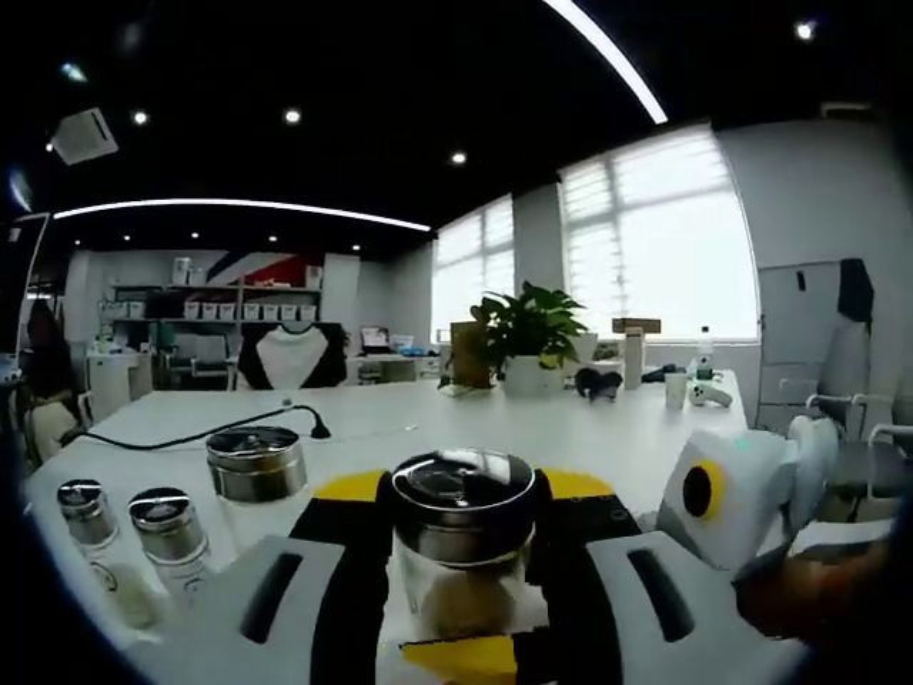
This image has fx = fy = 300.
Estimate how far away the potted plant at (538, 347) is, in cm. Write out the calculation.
Physical size ~ 33.1 cm
Opposite edges: (520, 293), (554, 390)
Size in the image = sqrt((554 - 520)**2 + (390 - 293)**2) = 103 px
Depth = focal length * physical size / size in the image = 300 * 33.1 / 103 = 96.4 cm
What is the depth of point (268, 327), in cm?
106.5
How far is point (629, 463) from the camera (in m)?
0.348
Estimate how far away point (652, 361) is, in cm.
194.8
